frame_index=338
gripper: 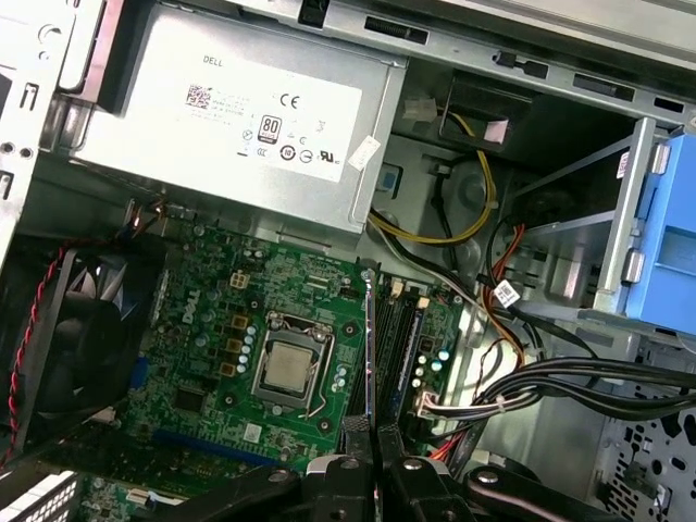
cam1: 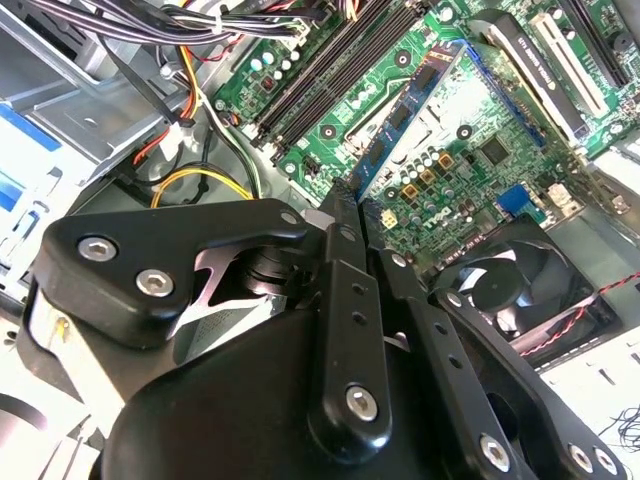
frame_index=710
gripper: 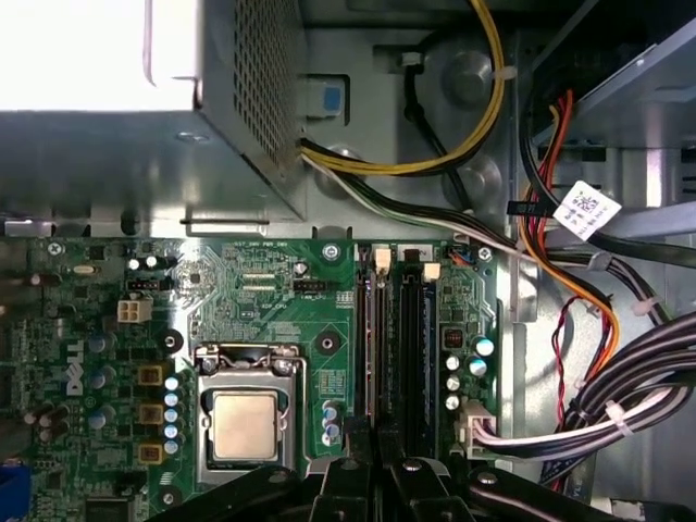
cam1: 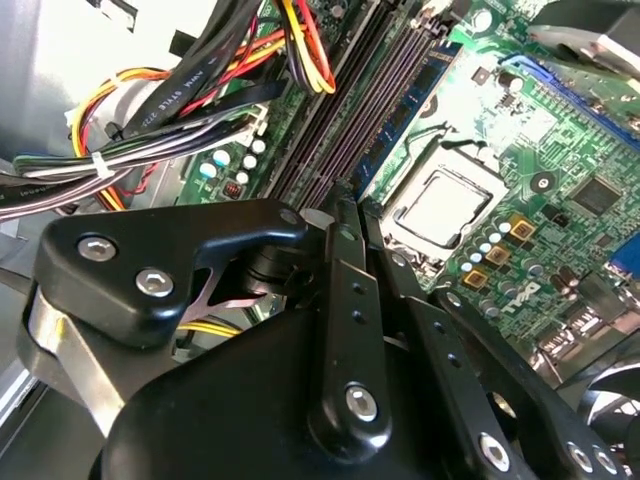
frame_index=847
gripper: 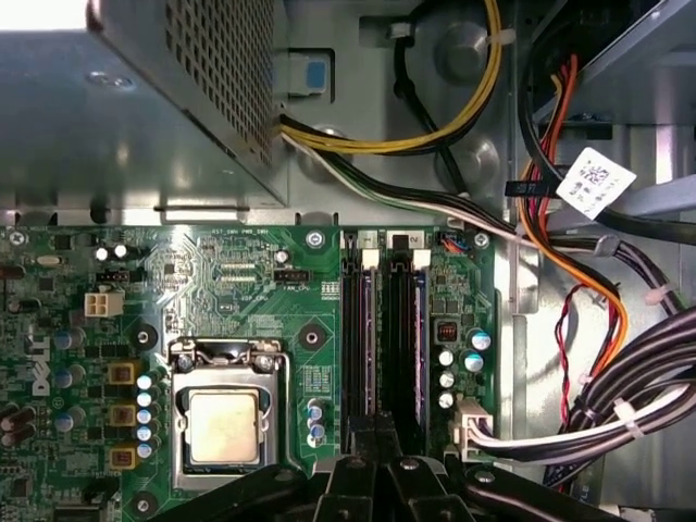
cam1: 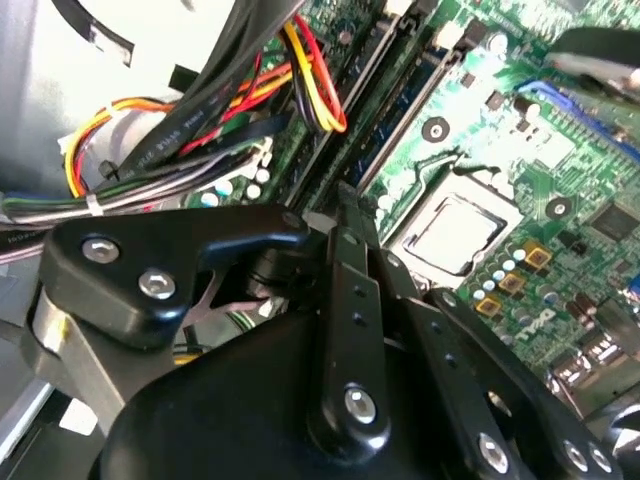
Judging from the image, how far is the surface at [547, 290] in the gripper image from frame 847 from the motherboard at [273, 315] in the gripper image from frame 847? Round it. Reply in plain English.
Roughly 12cm in a straight line.

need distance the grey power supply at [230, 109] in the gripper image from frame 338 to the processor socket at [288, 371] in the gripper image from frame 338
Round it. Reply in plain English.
Straight line: 20cm.

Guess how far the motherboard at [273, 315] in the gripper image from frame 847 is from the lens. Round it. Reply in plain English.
Maybe 19cm.

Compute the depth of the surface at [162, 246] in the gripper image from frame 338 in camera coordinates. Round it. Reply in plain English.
Approximately 30cm.

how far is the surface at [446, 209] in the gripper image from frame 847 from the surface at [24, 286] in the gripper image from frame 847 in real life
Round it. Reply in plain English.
19cm

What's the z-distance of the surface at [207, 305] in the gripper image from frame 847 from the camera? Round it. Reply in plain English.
Estimated at 19cm.

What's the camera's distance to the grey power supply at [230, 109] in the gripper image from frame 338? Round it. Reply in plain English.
The camera is 19cm from the grey power supply at [230, 109] in the gripper image from frame 338.

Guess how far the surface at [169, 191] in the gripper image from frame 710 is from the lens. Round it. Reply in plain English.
Estimated at 13cm.

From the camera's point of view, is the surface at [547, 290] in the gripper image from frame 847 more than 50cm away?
No.

